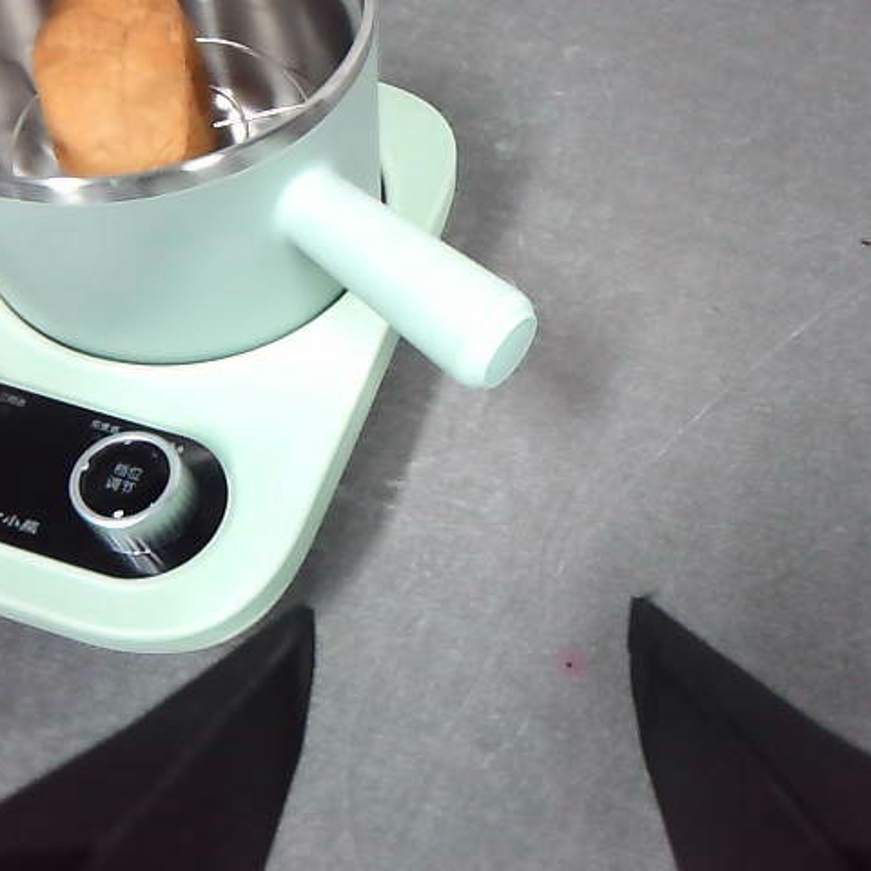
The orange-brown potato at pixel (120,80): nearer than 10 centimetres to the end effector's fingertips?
no

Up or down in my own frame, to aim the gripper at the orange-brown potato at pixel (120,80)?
up

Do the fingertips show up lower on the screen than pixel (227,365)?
yes

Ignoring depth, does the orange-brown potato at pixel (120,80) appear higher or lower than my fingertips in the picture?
higher

